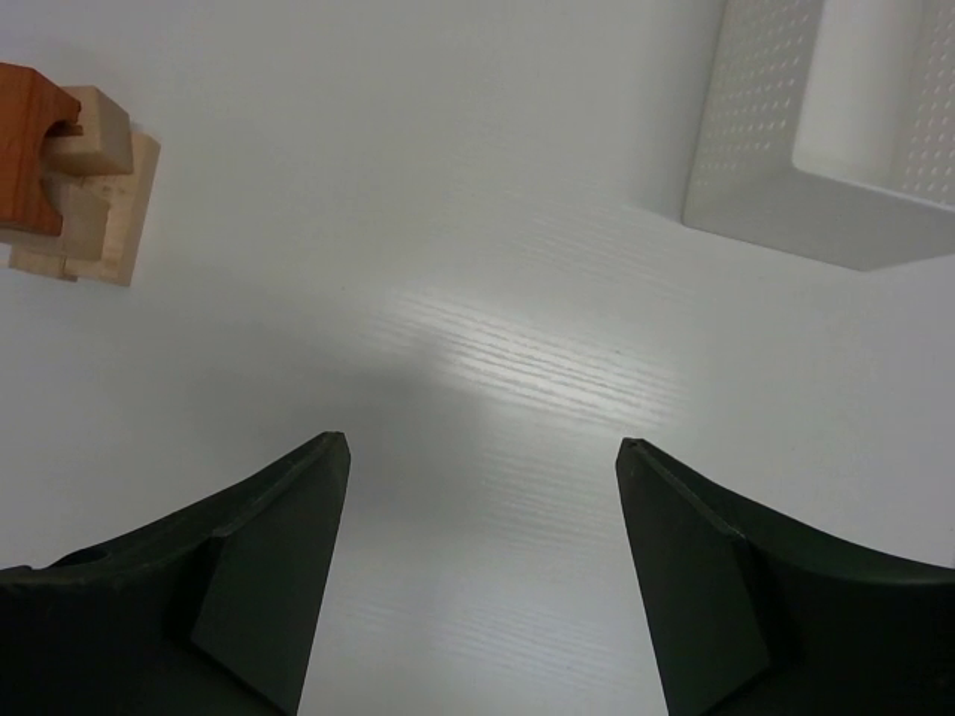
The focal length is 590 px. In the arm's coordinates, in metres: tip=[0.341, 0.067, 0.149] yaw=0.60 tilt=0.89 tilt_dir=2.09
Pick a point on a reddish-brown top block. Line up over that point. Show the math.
Reddish-brown top block: at (35, 103)
Going straight down, the gripper lands at: (451, 415)
Offset right in the picture ~ -0.163 m
Offset up in the picture ~ 0.127 m
Picture right, in the arm's axes = (cos(yaw), sin(yaw)) = (cos(0.60), sin(0.60)) = (0.825, 0.565)
Picture up, in the arm's axes = (-sin(yaw), cos(yaw)) = (-0.565, 0.825)
Move = offset right * picture right + offset up * picture up = -0.163 * (0.825, 0.565) + 0.127 * (-0.565, 0.825) = (-0.206, 0.013) m
Goal = tip + move = (0.341, 0.067) + (-0.206, 0.013) = (0.135, 0.080) m
Length of the move = sqrt((-0.206)**2 + 0.013**2) = 0.206 m
Lined up to begin with (within 0.02 m)? 0.206 >= 0.02, so no
